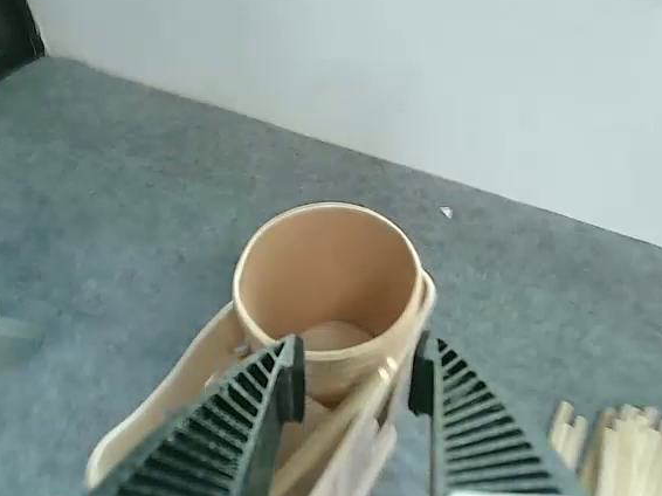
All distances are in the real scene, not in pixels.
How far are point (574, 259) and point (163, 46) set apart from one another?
1.572ft

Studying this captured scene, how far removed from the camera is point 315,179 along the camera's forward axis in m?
0.520

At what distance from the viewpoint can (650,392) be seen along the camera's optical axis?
1.200 ft

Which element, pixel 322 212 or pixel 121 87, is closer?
pixel 322 212

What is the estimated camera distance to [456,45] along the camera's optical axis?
433 mm

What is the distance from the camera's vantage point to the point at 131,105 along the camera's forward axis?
1.995ft

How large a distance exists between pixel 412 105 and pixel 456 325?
212 mm

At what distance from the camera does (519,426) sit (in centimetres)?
9.1

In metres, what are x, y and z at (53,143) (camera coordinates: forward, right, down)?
(0.560, -0.289, -0.109)

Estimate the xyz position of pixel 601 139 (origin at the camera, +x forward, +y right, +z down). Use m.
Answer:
(0.428, 0.222, -0.089)

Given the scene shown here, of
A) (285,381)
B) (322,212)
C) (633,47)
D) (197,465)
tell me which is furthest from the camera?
(633,47)

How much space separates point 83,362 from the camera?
15.04 inches

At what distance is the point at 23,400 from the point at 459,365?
1.154ft

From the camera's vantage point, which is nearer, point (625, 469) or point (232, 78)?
point (625, 469)

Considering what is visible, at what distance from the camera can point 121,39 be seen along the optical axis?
613 mm

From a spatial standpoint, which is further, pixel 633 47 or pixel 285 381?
pixel 633 47

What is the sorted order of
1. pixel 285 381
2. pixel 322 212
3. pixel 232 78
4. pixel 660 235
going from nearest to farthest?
1. pixel 285 381
2. pixel 322 212
3. pixel 660 235
4. pixel 232 78

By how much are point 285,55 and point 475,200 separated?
0.233 m

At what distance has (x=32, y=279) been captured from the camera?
1.425ft

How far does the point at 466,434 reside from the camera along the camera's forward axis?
91mm

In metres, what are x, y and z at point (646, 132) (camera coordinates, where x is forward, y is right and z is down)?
(0.408, 0.247, -0.090)

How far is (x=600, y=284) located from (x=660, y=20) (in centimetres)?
20.1

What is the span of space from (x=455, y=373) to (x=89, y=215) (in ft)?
1.485
